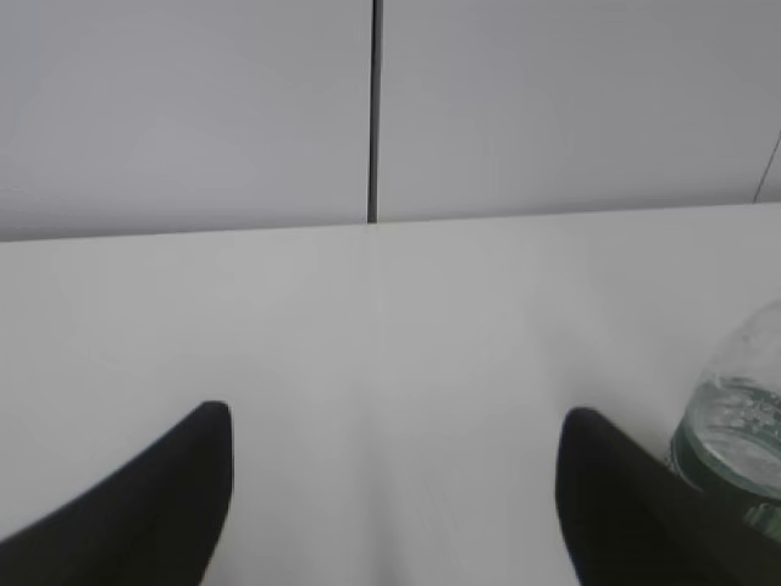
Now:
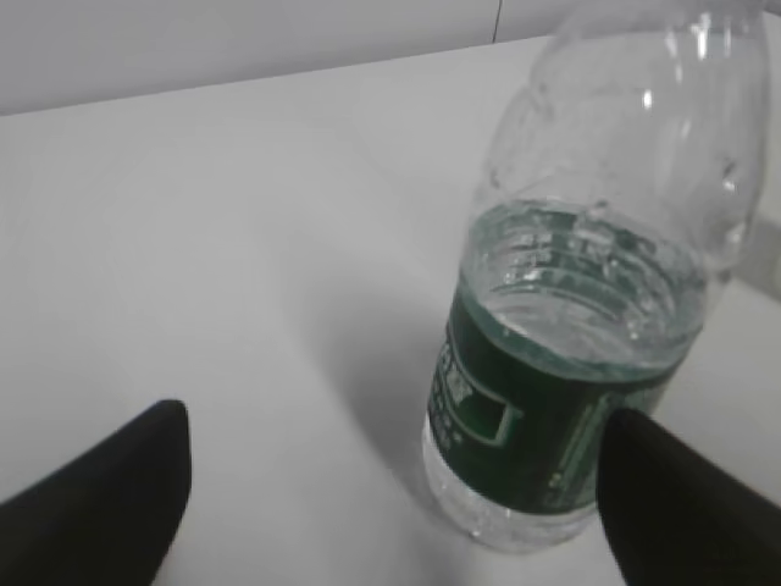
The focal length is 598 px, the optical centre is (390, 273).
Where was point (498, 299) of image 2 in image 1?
[708, 434]
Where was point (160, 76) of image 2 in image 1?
[475, 204]
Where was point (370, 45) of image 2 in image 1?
[639, 193]
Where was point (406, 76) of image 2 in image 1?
[668, 223]
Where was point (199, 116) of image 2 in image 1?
[500, 240]
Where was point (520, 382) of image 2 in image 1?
[715, 483]
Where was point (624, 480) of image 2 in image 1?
on the gripper
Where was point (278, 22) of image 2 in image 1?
[568, 173]
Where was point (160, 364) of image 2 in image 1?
[474, 414]
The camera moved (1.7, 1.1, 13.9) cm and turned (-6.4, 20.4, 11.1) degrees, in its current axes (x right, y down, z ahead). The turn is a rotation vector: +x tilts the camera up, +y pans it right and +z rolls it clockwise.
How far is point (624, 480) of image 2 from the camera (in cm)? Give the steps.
In image 1: it moves with the camera, so can't triangulate
Depth ≈ 9.1 cm
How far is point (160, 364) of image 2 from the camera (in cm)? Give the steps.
In image 1: (474, 414)
Lens distortion: small
With the camera's turn undone = (474, 414) rotated by (6.4, -20.4, -11.1) degrees = (279, 348)
Parallax in x = 279 - 160 = 119 px
Pixels from centre = 279 - 390 = -111 px
Depth = (focal length × move right - pixels from centre × move ahead) / parallax = (598 × 1.7 - (-111) × 13.9) / 119 = (1016.6 - (-1542.9)) / 119 = 2559.5 / 119 = 21.5 cm
